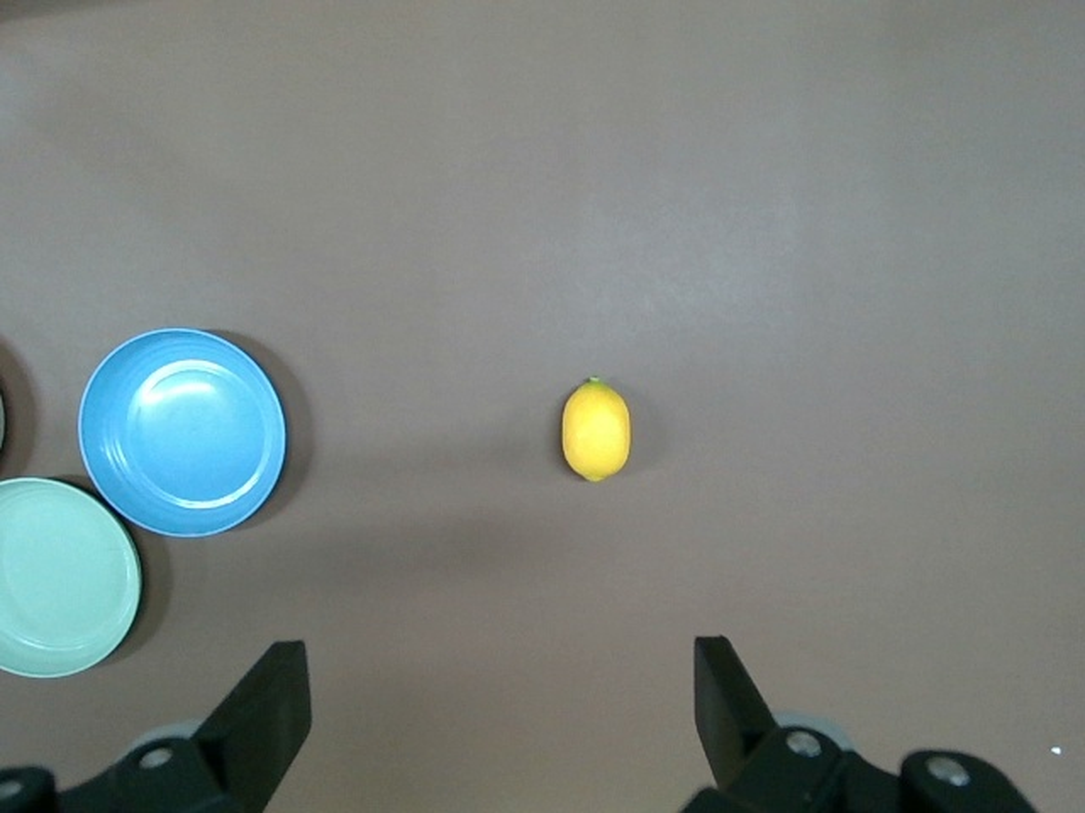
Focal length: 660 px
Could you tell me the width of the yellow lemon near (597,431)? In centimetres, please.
Approximately 6.1 cm.
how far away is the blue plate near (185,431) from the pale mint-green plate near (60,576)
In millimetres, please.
Approximately 202 mm.
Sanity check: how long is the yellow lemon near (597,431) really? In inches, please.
Approximately 3.6 in.
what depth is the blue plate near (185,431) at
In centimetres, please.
Approximately 63.3 cm.
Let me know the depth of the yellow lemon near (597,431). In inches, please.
Approximately 22.3 in.
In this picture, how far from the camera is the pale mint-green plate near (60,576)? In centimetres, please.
Approximately 65.2 cm.
